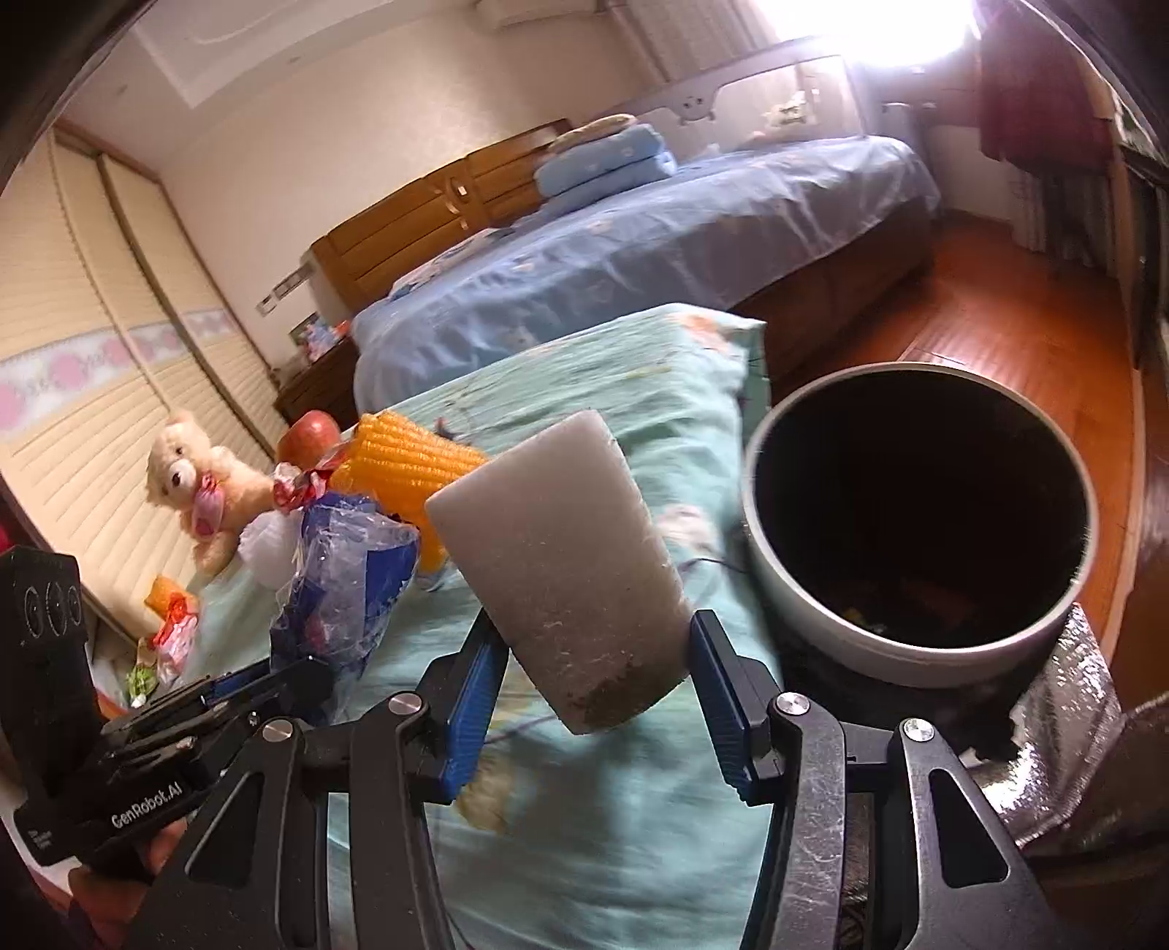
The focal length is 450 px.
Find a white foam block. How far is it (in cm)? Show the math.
Position in the image: (549, 532)
Opposite edges: (496, 626), (659, 532)
Size in the image = sqrt((659 - 496)^2 + (626 - 532)^2) = 188 px
Physical size: about 4.5 cm
Distance from the camera = focal length * physical size / size in the image = 450 * 4.5 / 188 = 10.8 cm
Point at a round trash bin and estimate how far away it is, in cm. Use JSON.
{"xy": [919, 512], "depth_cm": 26.6}
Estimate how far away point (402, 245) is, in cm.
205.0
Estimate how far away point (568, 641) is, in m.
0.105
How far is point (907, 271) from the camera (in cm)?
106.5
